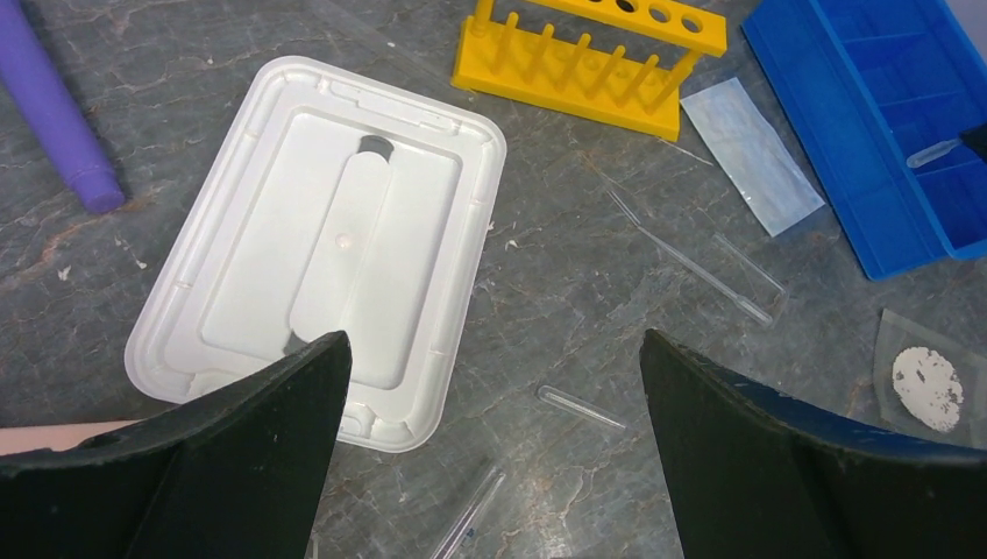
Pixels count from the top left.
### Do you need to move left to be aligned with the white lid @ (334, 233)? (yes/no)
Yes

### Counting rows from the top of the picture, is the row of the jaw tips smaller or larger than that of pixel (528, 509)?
Smaller

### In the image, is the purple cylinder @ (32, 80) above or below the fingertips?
Above

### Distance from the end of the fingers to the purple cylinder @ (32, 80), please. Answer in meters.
About 0.427 meters

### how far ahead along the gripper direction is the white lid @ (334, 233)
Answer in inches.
About 8.1 inches

